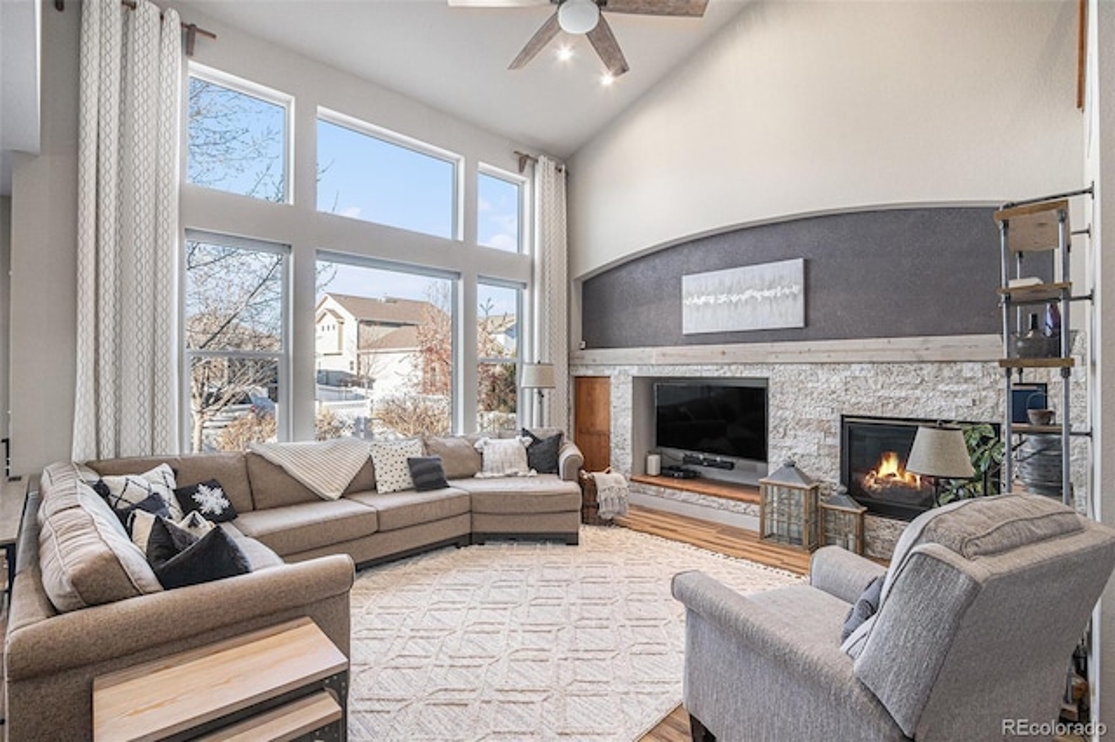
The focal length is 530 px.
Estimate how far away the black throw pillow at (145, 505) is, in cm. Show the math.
Edges: (120, 523), (166, 503)
Physical size ≈ 26.6 cm
Size in the image = sqrt((166 - 120)^2 + (523 - 503)^2) = 50 px
Depth = focal length * physical size / size in the image = 530 * 26.6 / 50 = 282.0 cm
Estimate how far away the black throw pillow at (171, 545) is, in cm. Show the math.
Edges: (172, 522), (150, 566)
Physical size ≈ 18.9 cm
Size in the image = sqrt((172 - 150)^2 + (566 - 522)^2) = 49 px
Depth = focal length * physical size / size in the image = 530 * 18.9 / 49 = 204.4 cm
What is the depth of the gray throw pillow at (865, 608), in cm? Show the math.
Edges: (885, 576), (842, 642)
Physical size ≈ 23.8 cm
Size in the image = sqrt((885 - 842)^2 + (642 - 576)^2) = 79 px
Depth = focal length * physical size / size in the image = 530 * 23.8 / 79 = 159.7 cm
